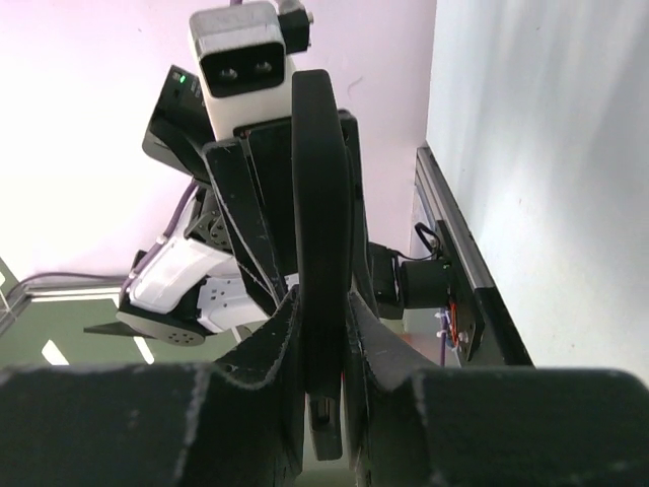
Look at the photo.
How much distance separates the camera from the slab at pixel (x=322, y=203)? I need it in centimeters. 8.8 cm
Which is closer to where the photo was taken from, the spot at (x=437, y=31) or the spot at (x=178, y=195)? the spot at (x=437, y=31)
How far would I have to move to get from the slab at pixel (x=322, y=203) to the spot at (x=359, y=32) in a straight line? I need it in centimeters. 61.0 cm
